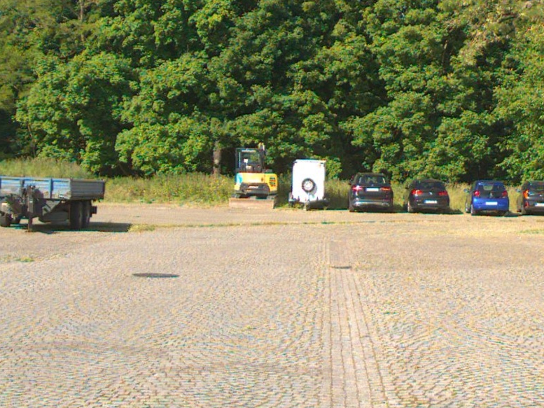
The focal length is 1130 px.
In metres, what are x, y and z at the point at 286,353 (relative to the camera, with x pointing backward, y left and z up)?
(-10.22, -0.13, -1.28)

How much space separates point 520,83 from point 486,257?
39175 mm

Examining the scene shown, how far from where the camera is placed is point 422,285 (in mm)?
17023

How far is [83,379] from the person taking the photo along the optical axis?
28.7 ft

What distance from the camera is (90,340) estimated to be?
10714 mm

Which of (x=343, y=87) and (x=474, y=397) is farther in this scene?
(x=343, y=87)

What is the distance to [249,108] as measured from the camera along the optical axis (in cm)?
6214

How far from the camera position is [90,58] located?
6469 cm

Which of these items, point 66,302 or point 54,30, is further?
point 54,30

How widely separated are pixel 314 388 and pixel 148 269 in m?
11.0

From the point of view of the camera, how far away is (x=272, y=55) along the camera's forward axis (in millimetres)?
60555

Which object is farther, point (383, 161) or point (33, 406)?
point (383, 161)

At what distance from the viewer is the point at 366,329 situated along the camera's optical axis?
39.4 feet

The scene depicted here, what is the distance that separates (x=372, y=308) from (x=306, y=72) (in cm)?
4867

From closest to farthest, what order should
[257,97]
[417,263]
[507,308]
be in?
[507,308]
[417,263]
[257,97]

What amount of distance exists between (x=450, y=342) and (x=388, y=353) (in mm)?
890

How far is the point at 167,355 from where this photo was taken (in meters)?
9.96

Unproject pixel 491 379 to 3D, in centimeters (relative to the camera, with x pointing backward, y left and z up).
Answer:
(-855, -167, -128)

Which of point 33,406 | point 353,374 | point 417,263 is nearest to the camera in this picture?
point 33,406

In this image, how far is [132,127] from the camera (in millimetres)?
70585

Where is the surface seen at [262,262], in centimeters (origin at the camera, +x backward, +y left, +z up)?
(-2163, 18, -105)

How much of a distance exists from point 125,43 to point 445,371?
55.1 metres

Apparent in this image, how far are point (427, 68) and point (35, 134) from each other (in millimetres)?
23615
